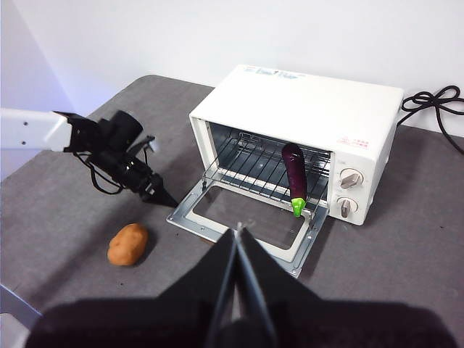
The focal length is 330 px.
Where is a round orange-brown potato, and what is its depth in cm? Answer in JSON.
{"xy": [128, 244], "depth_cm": 63.4}
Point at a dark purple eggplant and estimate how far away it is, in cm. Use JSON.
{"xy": [294, 176], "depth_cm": 61.0}
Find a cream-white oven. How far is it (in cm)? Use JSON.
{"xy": [312, 101], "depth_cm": 62.7}
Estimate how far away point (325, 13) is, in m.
0.765
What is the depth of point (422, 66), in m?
0.735
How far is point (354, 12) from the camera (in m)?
0.732
